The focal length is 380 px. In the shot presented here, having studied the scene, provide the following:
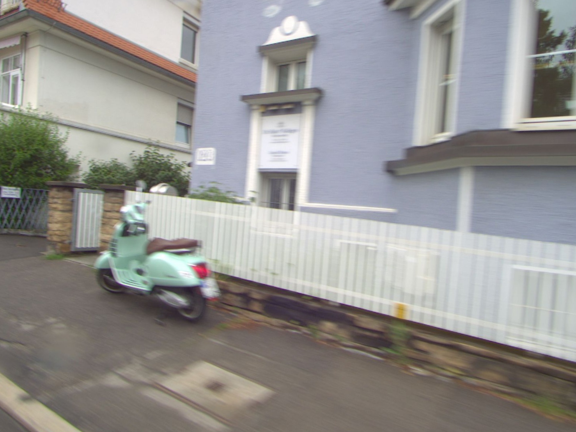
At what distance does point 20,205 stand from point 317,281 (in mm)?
8574

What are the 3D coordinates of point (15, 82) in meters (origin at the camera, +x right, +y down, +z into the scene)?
(-8.70, -4.11, 12.36)

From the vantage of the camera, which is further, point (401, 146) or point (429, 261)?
point (401, 146)

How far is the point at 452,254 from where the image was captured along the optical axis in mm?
3554

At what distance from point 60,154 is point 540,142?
35.2 ft

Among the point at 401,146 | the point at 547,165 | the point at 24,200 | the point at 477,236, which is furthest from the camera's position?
the point at 24,200

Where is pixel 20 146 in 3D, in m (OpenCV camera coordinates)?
(-6.33, -1.58, 9.11)

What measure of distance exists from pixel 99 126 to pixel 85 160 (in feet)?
3.89

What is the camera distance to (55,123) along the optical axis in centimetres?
1119

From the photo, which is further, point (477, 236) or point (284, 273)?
point (284, 273)

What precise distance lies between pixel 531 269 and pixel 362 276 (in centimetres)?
190

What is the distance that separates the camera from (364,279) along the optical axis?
400 centimetres

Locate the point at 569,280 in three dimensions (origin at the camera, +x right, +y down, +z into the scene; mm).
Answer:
(2280, 501, 3110)

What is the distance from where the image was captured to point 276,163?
22.2 ft

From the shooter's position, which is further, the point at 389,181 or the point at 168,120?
the point at 168,120

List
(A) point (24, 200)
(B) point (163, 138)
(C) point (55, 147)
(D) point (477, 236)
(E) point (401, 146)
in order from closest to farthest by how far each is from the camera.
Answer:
(D) point (477, 236)
(E) point (401, 146)
(A) point (24, 200)
(C) point (55, 147)
(B) point (163, 138)

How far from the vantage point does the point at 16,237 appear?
8917 mm

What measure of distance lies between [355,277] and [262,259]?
3.93ft

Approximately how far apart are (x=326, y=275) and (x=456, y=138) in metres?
2.16

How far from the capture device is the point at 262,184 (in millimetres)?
7130

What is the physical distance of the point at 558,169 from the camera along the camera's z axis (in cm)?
380

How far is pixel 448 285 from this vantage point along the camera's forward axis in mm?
3570

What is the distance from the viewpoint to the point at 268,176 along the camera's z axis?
23.5 feet
